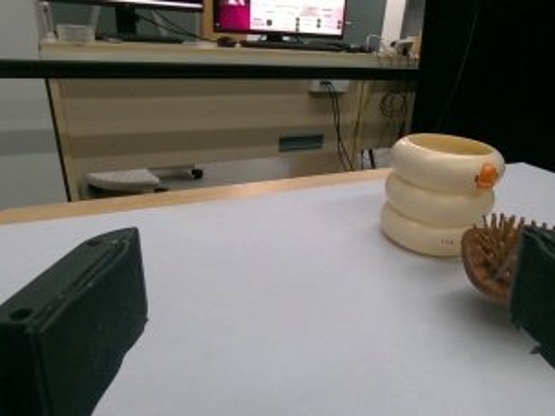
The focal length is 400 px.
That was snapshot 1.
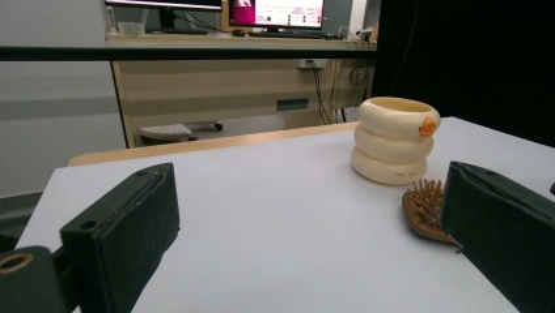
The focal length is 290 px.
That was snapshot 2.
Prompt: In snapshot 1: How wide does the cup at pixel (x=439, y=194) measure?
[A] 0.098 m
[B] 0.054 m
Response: A

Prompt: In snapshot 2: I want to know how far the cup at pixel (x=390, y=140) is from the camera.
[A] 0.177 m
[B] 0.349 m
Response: B

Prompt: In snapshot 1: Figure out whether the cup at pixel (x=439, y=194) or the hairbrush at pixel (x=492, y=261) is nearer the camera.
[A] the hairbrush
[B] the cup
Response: A

